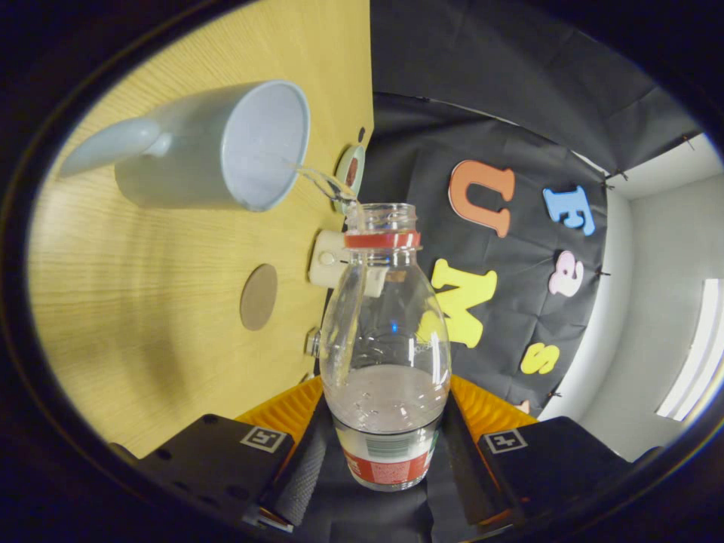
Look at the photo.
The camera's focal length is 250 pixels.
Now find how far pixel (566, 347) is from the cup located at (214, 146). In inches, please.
61 in

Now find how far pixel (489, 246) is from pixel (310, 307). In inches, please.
29 in

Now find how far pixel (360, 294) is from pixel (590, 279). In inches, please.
59 in

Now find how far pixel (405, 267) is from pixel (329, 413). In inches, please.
4 in

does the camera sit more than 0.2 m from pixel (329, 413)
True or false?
false

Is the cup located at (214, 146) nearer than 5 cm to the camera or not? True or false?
false

